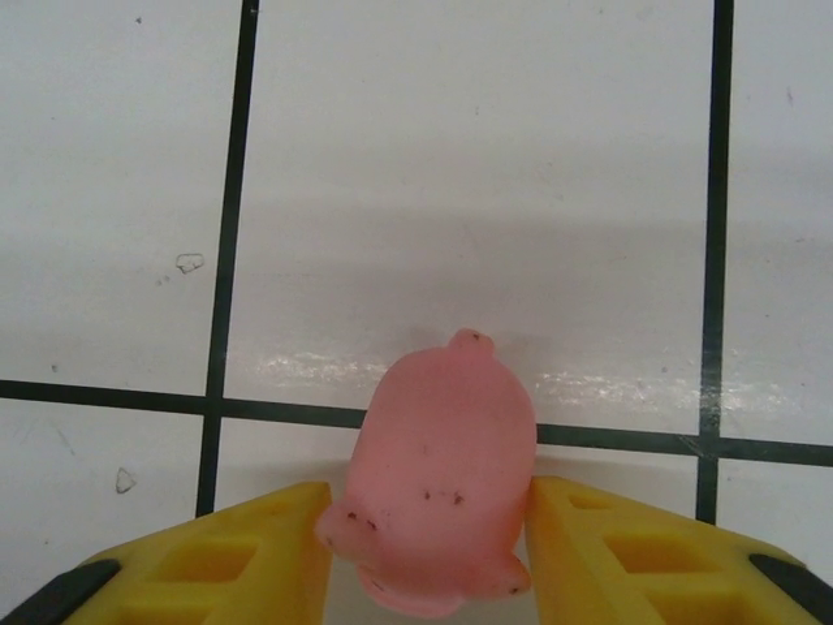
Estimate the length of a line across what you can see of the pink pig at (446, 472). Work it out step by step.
True span ≈ 3.0 cm
Edge pixels: (349, 468), (530, 477)
Span in the image = sqrt((530 - 349)^2 + (477 - 468)^2) = 181 px
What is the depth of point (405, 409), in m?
0.082
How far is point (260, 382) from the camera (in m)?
0.107
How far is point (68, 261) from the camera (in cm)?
11.2
